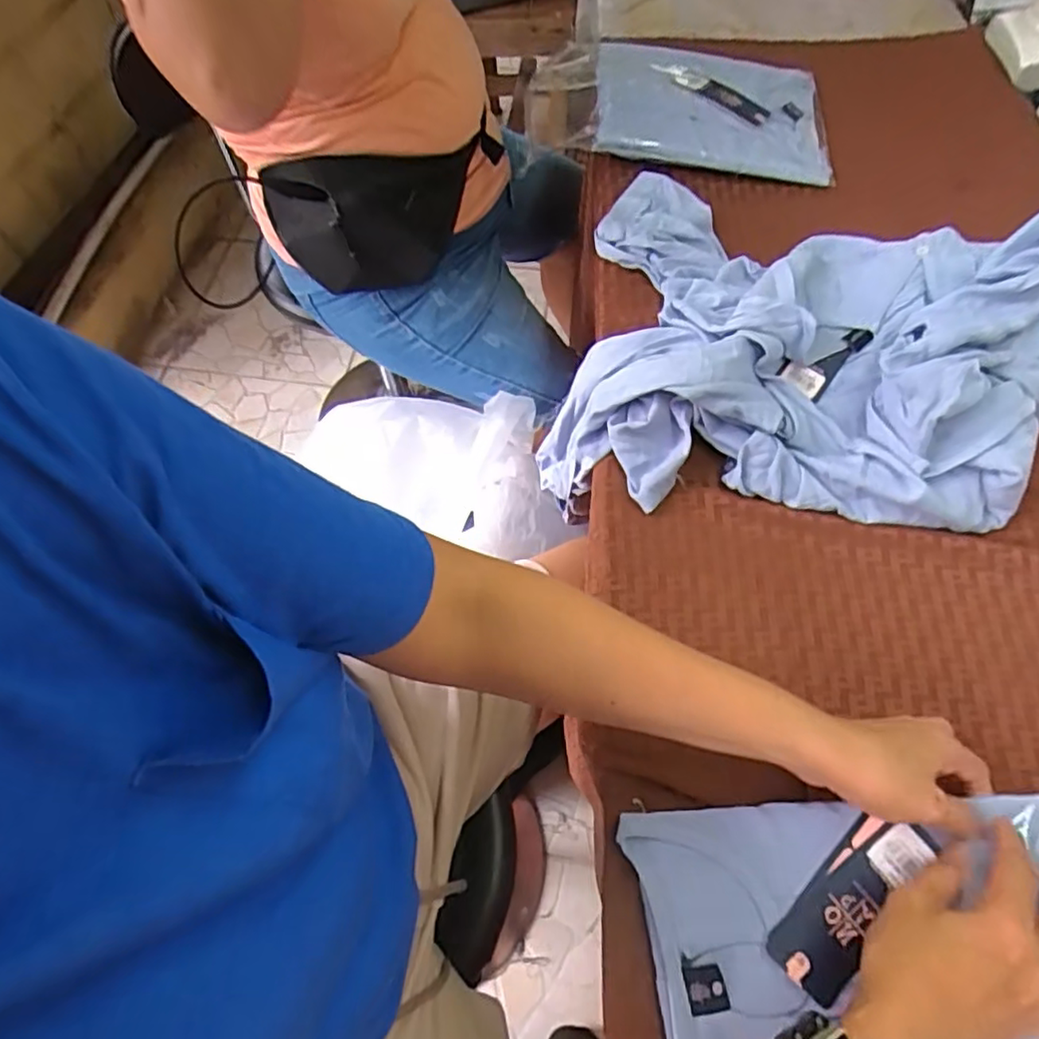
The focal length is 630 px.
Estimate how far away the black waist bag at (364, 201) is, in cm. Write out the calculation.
Opposite edges: (266, 213), (504, 153)
Actual span ~ 29.1 cm
Apparent span = sqrt((504 - 266)**2 + (213 - 153)**2) = 245 px
Distance from the camera = focal length * actual span / apparent span = 630 * 29.1 / 245 = 74.8 cm
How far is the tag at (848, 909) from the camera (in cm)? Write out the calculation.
Opposite edges: (905, 824), (794, 984)
Actual span ~ 12.2 cm
Apparent span = sqrt((905 - 794)**2 + (984 - 824)**2) = 195 px
Distance from the camera = focal length * actual span / apparent span = 630 * 12.2 / 195 = 39.4 cm
